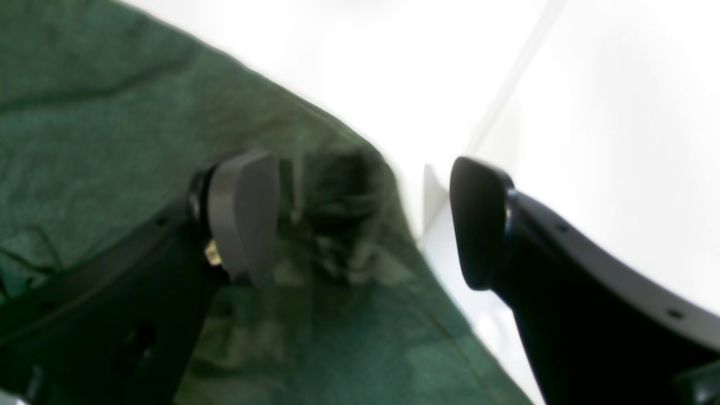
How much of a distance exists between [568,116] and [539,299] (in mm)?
122

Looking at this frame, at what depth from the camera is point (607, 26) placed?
5.66 inches

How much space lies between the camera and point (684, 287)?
0.162m

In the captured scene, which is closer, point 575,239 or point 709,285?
point 575,239

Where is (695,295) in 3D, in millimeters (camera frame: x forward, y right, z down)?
(162, 179, 49)

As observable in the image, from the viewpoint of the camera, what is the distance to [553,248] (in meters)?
0.064

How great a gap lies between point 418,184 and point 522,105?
0.207 ft

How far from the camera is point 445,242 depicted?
151 millimetres

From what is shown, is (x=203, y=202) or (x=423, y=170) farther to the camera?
(x=423, y=170)

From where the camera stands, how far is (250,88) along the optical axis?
4.96 inches

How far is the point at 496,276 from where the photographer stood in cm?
8.1

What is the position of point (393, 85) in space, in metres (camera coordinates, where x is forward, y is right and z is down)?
(0.150, 0.016, -0.057)

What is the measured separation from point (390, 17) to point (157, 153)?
11.9cm

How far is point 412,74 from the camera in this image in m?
0.149

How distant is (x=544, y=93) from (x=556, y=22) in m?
0.032

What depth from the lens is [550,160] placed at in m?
0.154

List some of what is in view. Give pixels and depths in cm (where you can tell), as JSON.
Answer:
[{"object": "table", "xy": [590, 113], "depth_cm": 15.0}, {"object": "t-shirt", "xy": [113, 113]}]
